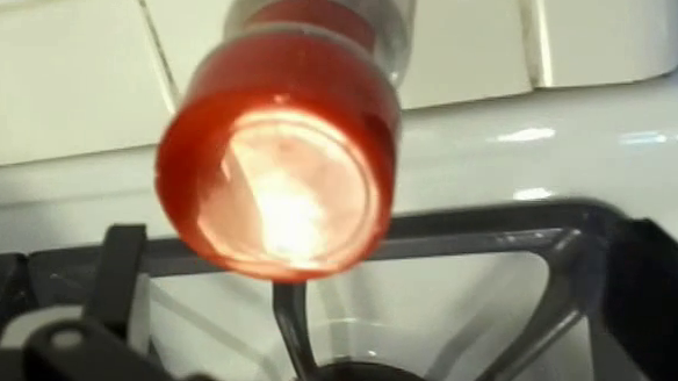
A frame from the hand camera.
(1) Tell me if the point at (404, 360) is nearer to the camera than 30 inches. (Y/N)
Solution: Y
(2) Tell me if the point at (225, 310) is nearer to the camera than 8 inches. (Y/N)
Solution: N
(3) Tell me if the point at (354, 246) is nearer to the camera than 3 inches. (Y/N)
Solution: N
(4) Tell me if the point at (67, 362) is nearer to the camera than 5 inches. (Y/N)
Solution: Y
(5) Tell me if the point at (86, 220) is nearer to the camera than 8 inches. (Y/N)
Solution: N
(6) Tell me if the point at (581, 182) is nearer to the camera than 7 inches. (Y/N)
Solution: N
